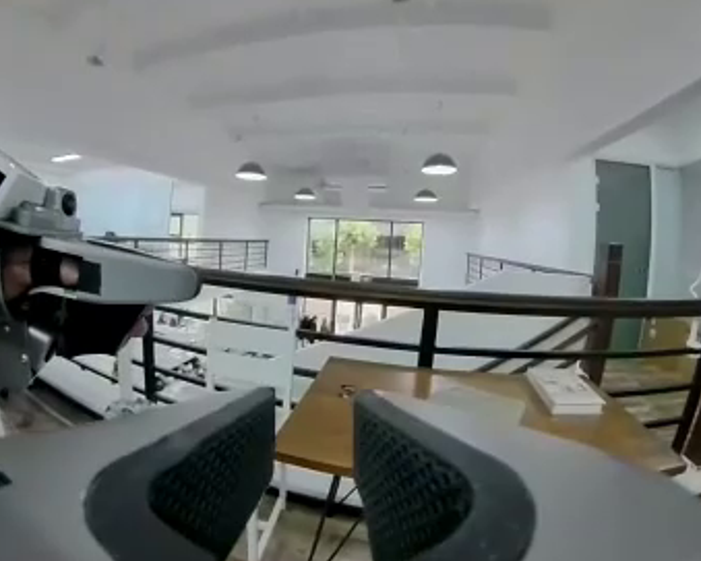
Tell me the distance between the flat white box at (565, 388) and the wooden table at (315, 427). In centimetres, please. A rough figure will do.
82 cm

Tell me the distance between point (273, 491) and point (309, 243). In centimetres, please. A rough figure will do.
704 cm

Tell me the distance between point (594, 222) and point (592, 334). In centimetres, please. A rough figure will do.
164 cm

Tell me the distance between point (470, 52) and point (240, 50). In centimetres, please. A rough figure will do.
312 cm

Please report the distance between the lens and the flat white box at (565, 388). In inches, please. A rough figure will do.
37 in

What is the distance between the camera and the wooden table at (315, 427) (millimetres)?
789 mm

